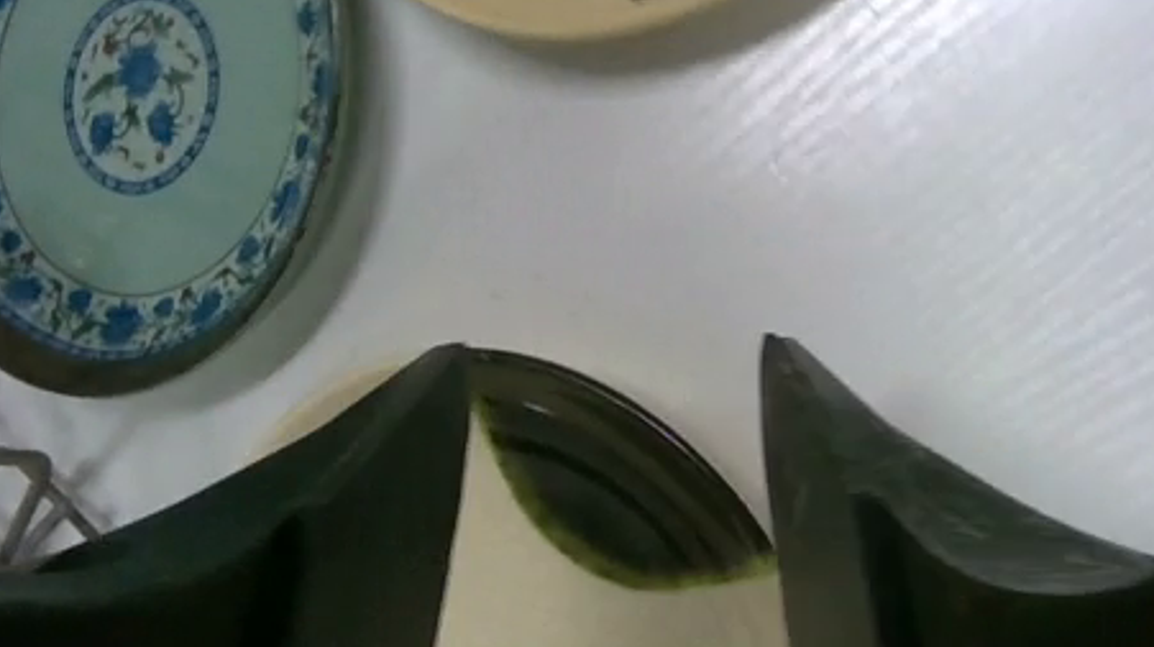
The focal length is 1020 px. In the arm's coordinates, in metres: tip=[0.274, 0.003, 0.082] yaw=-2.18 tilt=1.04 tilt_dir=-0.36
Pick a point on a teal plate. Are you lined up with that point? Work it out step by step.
Teal plate: pixel (118, 67)
Going straight down, the gripper lands at: (750, 358)
Error right in the image ≈ -0.170 m
Error up in the image ≈ 0.079 m
Image right, in the arm's axes = (cos(yaw), sin(yaw)) = (cos(-2.18), sin(-2.18)) = (-0.572, -0.820)
Image up, in the arm's axes = (-sin(yaw), cos(yaw)) = (0.820, -0.572)
Move = error right * image right + error up * image up = -0.170 * (-0.572, -0.820) + 0.079 * (0.820, -0.572) = (0.162, 0.094) m
Goal = tip + move = (0.274, 0.003) + (0.162, 0.094) = (0.436, 0.097) m
Distance to move = sqrt(0.162^2 + 0.094^2) = 0.187 m
Lined up (within 0.02 m)? 0.187 >= 0.02, so no
